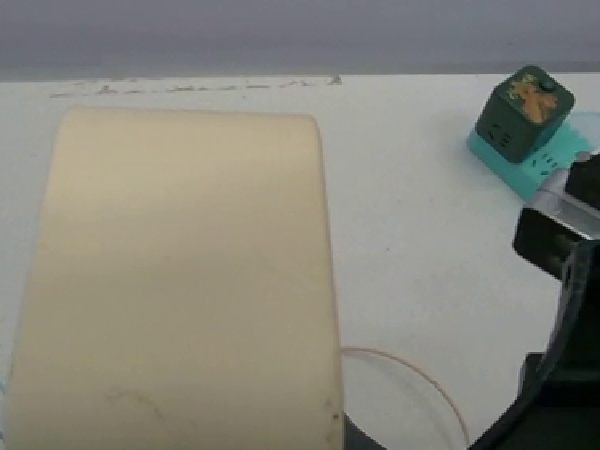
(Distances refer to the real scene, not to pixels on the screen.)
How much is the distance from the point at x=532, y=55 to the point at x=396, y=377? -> About 48.3 centimeters.
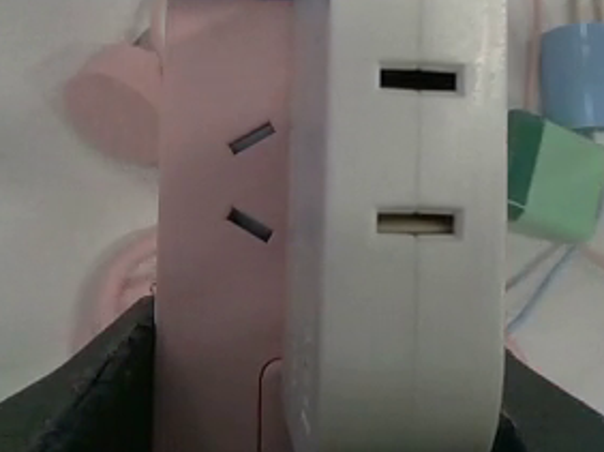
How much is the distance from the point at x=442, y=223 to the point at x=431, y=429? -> About 1.7 centimeters.
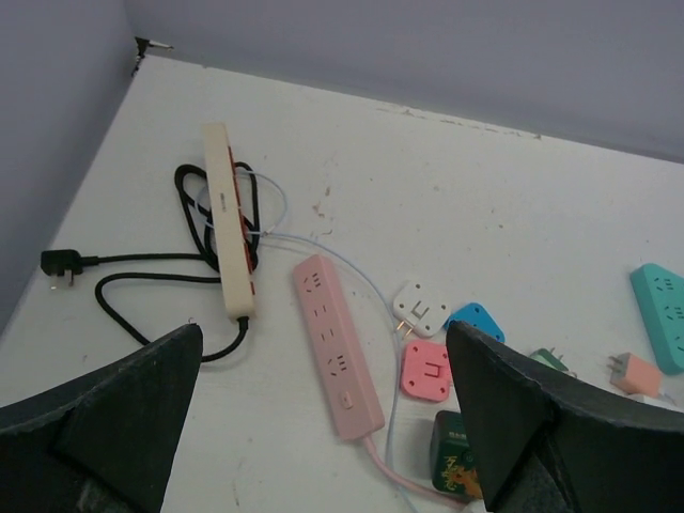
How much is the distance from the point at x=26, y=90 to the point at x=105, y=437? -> About 53.1 centimeters.
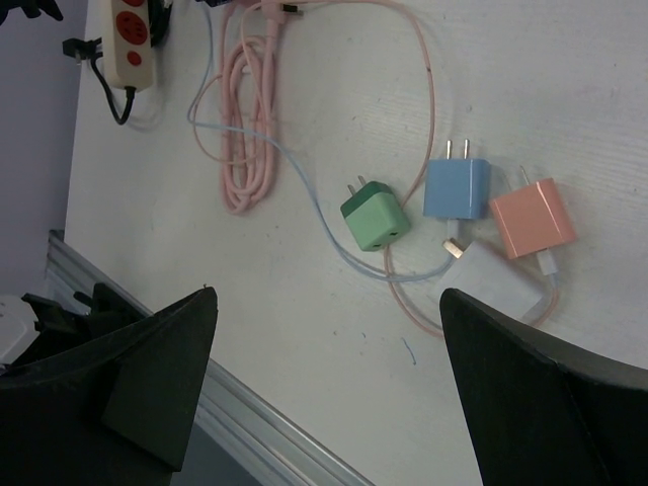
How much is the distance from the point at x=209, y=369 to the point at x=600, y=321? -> About 40.6 centimeters.
